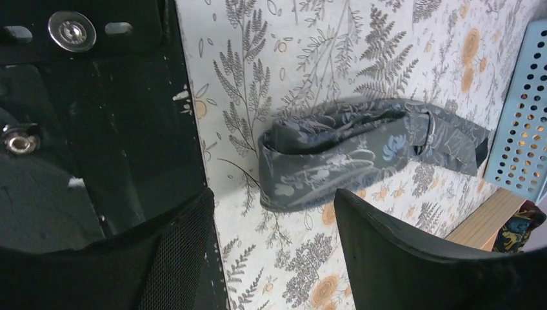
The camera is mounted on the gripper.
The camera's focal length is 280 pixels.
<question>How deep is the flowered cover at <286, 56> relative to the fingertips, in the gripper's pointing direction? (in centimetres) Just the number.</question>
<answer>8.5</answer>
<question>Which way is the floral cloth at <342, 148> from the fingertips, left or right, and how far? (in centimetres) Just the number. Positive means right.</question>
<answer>+4.2</answer>
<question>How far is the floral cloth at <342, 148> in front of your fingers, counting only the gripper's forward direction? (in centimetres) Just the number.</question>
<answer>3.4</answer>
